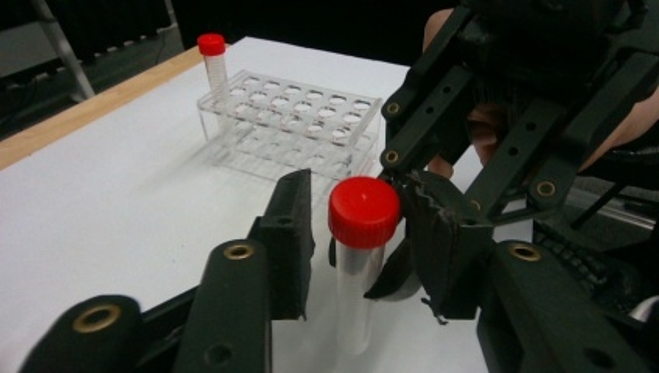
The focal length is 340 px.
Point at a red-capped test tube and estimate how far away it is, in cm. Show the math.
Location: (212, 44)
Edges: (210, 33), (216, 105)
Size in pixels = √((216 - 210)² + (105 - 33)²) = 72 px
Actual size ≈ 6.2 cm
Depth = focal length · actual size / size in pixels = 340 · 6.2 / 72 = 29.3 cm
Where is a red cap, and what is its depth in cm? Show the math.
Location: (364, 205)
Edges: (328, 212), (398, 212)
Size in pixels = 398 - 328 = 70 px
Actual size ≈ 2.0 cm
Depth = focal length · actual size / size in pixels = 340 · 2.0 / 70 = 9.7 cm
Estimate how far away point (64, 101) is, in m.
1.66
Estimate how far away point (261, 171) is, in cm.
34.1
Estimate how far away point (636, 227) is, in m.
1.14
